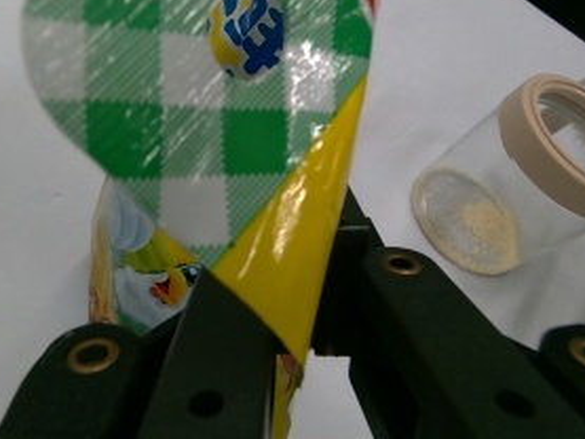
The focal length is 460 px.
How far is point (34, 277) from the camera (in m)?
0.20
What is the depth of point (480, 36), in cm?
42.2
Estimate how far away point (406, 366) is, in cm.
6.0
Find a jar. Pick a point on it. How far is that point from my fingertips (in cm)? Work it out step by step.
Where the fingertips would meet: at (286, 194), depth: about 11.2 cm
Jar: at (548, 174), depth: about 20.7 cm
Forward = object depth - fingertip depth = 20.7 - 11.2 = 9.5 cm
Right of the fingertips: about 12.8 cm
Down from the fingertips: about -0.7 cm
Distance = sqrt(forward^2 + right^2 + down^2) = sqrt(9.5^2 + 12.8^2 + (-0.7)^2) = 16.0 cm
